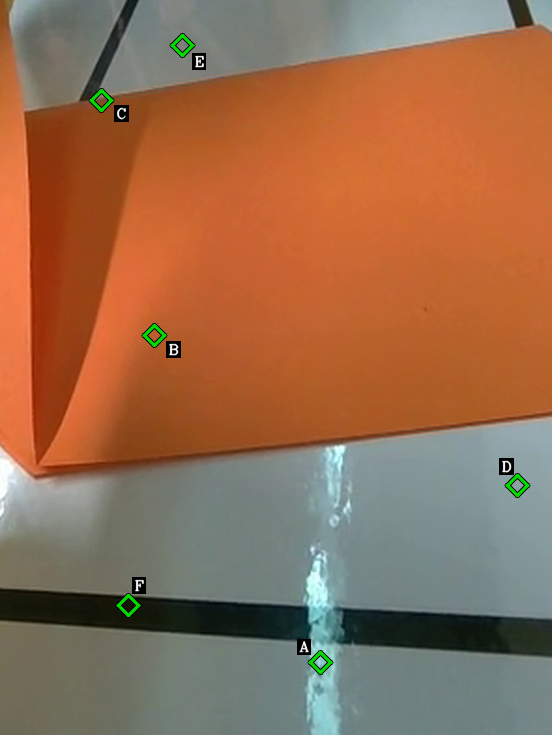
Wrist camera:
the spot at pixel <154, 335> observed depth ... 116 millimeters
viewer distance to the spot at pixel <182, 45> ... 176 millimeters
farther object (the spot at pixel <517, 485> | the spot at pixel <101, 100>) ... the spot at pixel <101, 100>
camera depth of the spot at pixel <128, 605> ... 91 millimeters
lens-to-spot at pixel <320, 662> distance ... 84 millimeters
